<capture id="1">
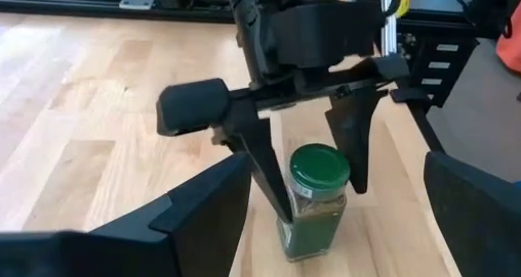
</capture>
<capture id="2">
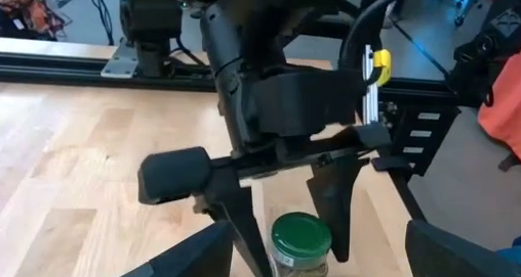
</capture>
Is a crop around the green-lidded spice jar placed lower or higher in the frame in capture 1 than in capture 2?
Higher.

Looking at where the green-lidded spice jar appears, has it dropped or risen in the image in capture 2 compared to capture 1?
Dropped.

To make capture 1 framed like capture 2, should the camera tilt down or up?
Up.

